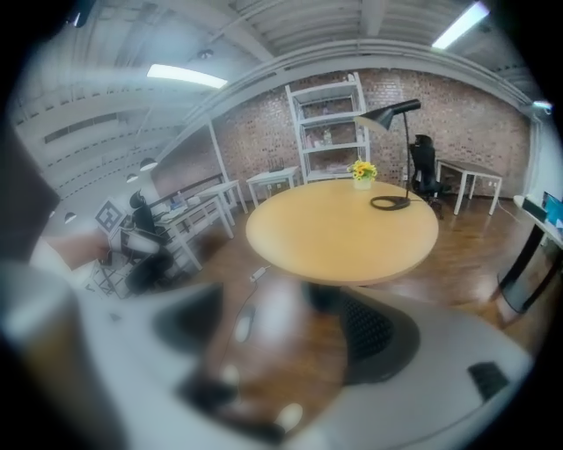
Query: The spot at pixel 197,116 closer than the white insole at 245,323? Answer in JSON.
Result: {"estimate": false}
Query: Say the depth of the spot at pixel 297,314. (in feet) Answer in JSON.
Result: {"estimate_ft": 3.3}
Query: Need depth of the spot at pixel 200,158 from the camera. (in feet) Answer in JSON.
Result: {"estimate_ft": 13.0}
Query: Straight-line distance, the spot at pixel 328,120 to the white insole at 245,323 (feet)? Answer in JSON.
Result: {"estimate_ft": 9.7}
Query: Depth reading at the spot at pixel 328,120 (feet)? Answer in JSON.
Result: {"estimate_ft": 5.9}
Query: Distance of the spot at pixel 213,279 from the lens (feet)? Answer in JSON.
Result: {"estimate_ft": 5.1}
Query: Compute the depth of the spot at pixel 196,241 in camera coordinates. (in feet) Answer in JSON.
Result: {"estimate_ft": 8.7}
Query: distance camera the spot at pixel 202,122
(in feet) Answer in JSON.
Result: {"estimate_ft": 10.5}
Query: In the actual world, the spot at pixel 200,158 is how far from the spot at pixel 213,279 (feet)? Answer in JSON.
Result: {"estimate_ft": 14.0}
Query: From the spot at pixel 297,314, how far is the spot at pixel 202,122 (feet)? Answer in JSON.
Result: {"estimate_ft": 16.7}
